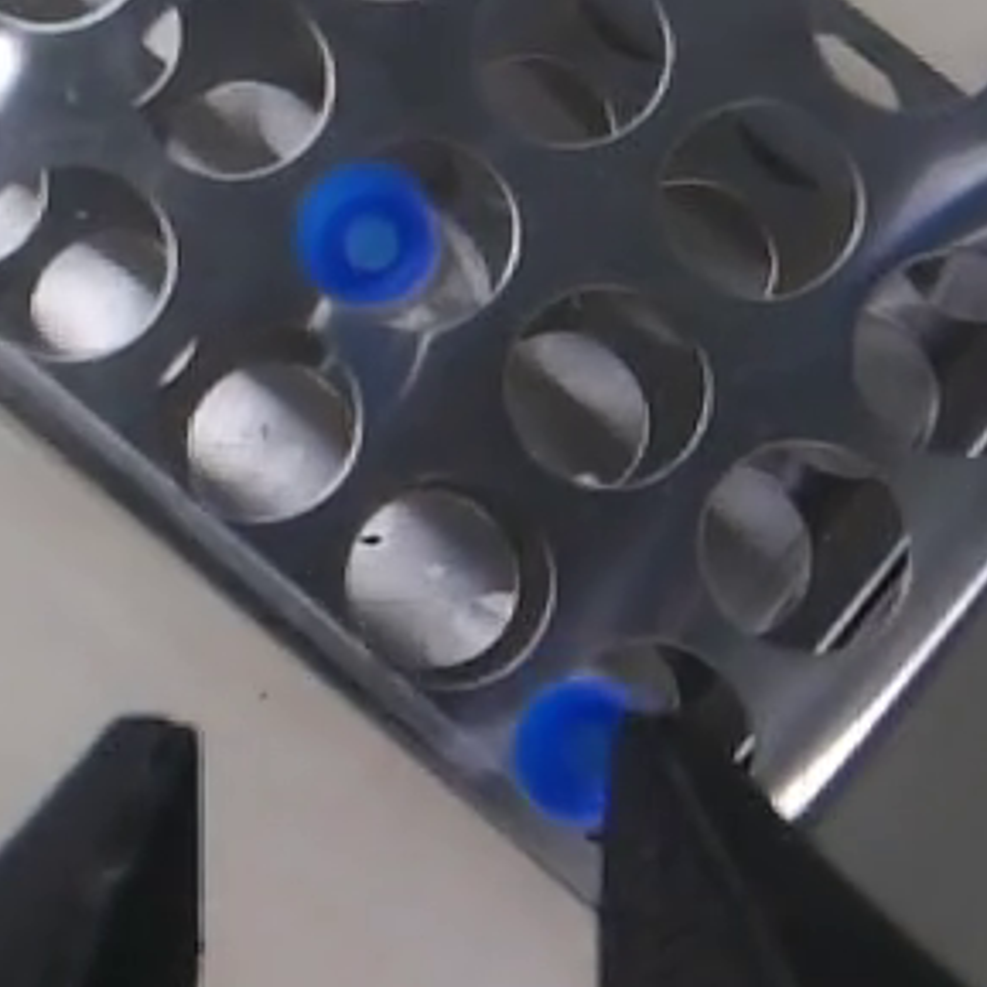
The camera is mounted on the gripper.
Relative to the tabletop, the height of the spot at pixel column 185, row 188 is 84 mm.
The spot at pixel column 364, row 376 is 85 mm above the tabletop.
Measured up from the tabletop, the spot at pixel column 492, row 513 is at 85 mm.
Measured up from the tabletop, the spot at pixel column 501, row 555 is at 86 mm.
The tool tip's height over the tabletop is 135 mm.
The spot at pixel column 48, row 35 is 83 mm above the tabletop.
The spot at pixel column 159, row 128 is 82 mm above the tabletop.
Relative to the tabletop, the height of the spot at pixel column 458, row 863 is 0 mm.
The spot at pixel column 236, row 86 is 79 mm above the tabletop.
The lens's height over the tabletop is 259 mm.
